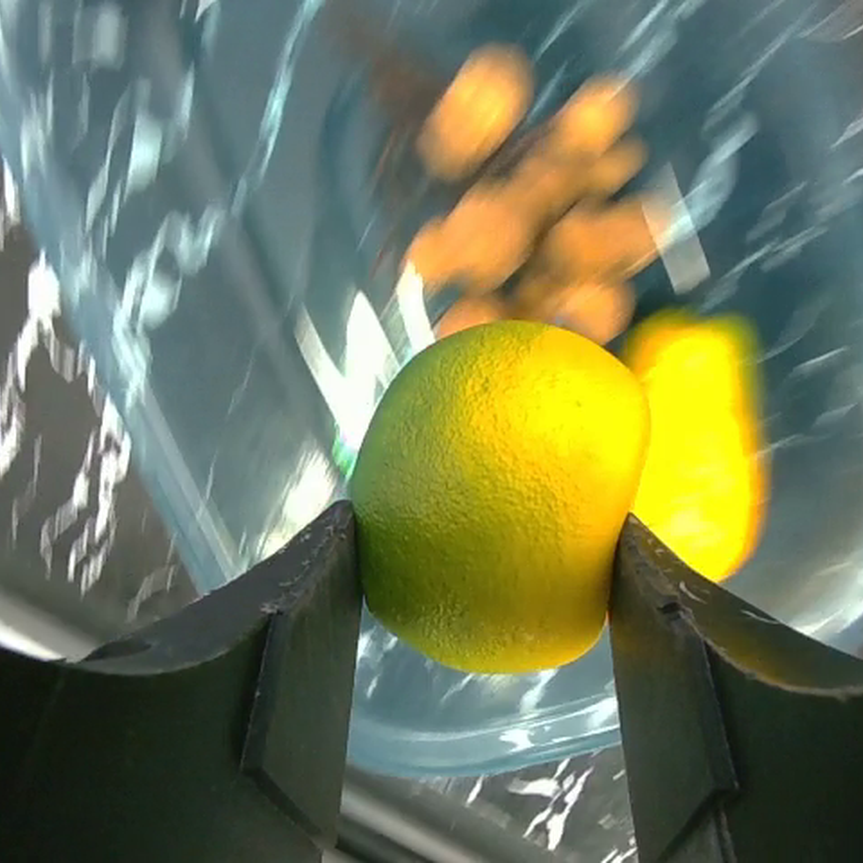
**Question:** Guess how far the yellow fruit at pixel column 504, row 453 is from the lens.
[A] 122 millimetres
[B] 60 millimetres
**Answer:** A

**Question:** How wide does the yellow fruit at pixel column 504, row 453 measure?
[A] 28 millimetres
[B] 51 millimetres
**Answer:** B

